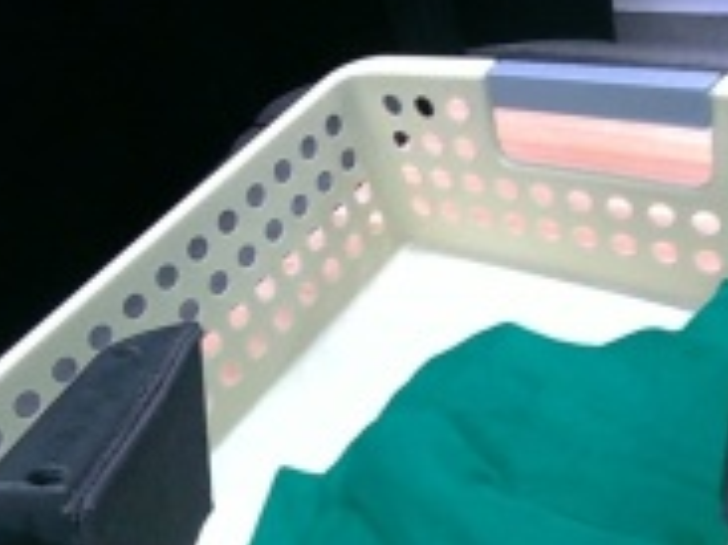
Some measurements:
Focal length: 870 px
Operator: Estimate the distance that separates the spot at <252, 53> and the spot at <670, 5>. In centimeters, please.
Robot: approximately 78 cm
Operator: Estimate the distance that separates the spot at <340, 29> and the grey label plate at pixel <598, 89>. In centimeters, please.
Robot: approximately 118 cm
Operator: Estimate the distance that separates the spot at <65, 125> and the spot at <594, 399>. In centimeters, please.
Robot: approximately 97 cm
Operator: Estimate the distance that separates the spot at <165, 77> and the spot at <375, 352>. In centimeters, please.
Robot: approximately 94 cm
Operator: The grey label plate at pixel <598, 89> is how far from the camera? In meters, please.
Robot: approximately 0.27 m
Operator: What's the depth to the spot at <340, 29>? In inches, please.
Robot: approximately 55 in
